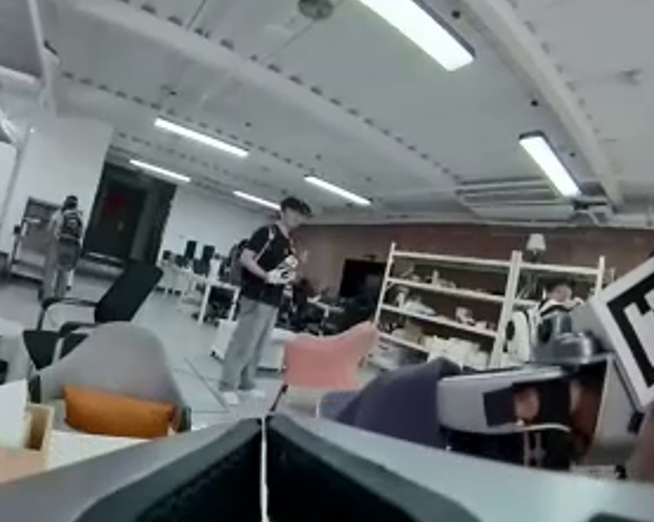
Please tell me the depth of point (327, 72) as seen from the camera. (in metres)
~2.86 metres

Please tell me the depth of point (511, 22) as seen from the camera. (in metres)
~1.74 metres

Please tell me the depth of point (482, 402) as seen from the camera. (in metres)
~0.20 metres

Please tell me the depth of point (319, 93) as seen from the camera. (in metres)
~3.25 metres

